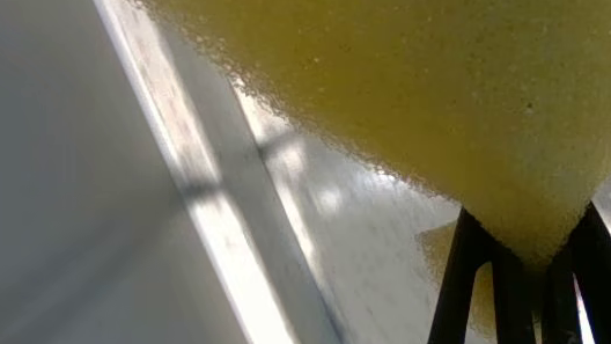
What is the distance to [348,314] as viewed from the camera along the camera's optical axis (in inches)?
12.71

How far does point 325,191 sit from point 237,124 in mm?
43

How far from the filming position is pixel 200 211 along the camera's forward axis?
0.285m

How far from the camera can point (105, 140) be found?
10.43 inches

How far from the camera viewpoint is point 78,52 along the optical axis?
26.8 centimetres

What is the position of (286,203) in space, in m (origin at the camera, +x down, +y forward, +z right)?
(0.013, 0.321, -0.006)

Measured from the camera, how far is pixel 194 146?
0.283m

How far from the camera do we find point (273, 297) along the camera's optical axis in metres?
0.286

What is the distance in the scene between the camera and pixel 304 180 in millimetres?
317

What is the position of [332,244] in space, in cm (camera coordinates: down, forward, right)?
(3.0, 31.9, 1.2)

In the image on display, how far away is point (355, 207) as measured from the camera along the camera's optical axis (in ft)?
1.026

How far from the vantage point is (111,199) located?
25.8 centimetres

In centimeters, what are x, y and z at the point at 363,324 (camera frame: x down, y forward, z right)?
(6.5, 32.2, 2.5)
